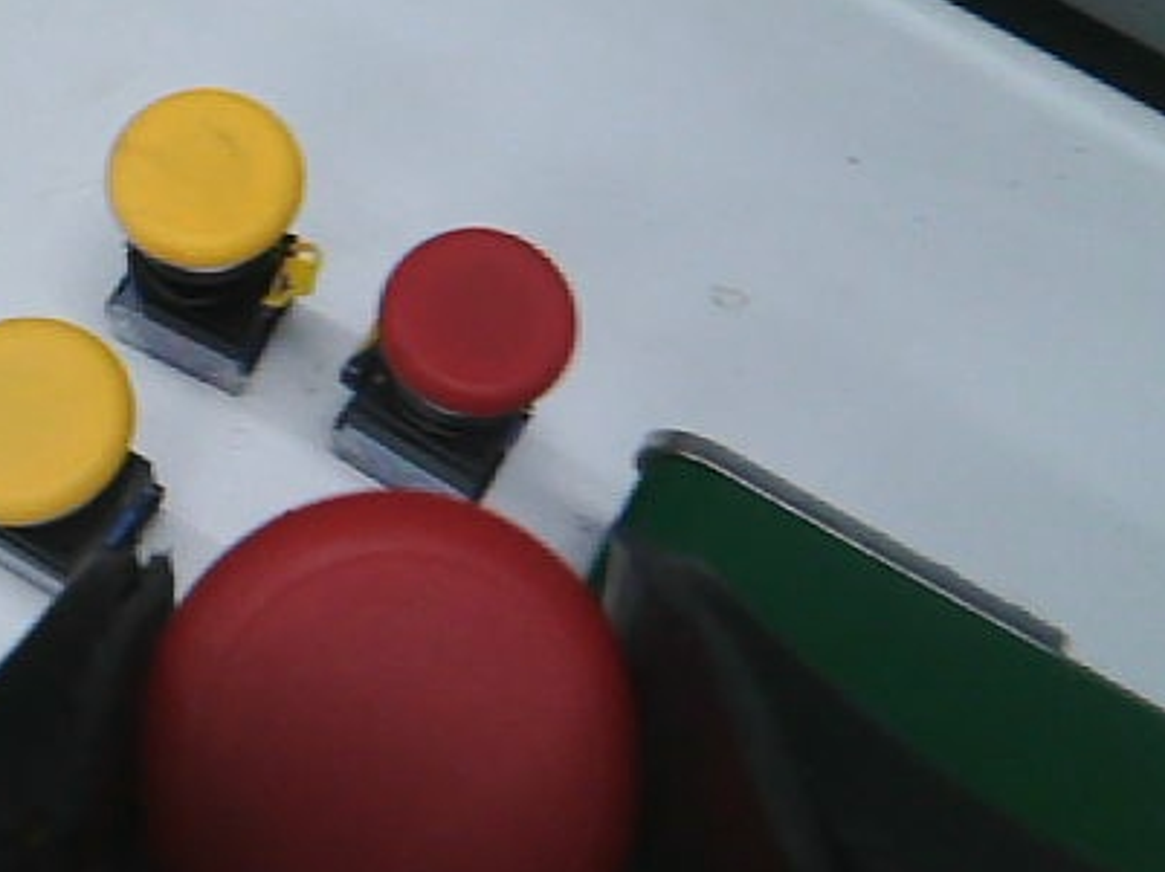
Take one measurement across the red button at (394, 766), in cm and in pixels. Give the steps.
Actual size ≈ 3.5 cm
Edge pixels: (142, 777), (632, 757)
Size in pixels = √((632 − 142)² + (777 − 757)²) = 490 px
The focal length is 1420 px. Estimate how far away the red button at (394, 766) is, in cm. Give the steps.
Distance from the camera = focal length × actual size ÷ size in pixels = 1420 × 3.5 ÷ 490 = 10.1 cm
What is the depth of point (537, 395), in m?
0.263
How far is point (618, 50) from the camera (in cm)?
38.4
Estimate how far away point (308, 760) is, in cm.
9.9
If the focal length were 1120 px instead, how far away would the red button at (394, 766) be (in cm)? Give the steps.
Distance from the camera = focal length × actual size ÷ size in pixels = 1120 × 3.5 ÷ 490 = 8.0 cm
